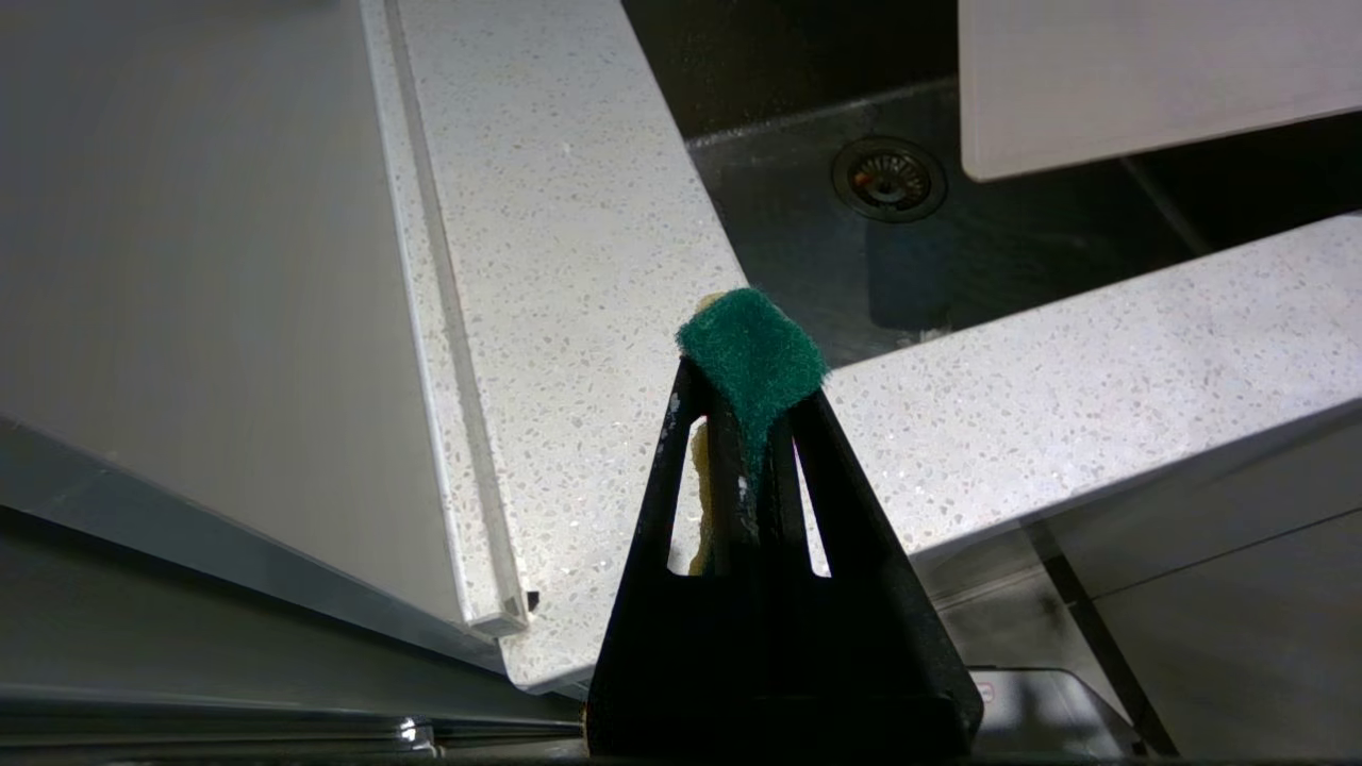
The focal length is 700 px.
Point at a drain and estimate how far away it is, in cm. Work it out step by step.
Pixel: (886, 173)
Edges: (833, 179), (944, 179)
Size in the image = 944 - 833 = 111 px
Real size ≈ 11.5 cm
Depth = focal length · real size / size in the image = 700 · 11.5 / 111 = 72.5 cm
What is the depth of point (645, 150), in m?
0.435
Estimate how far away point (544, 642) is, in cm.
29.4
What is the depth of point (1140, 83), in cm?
36.9
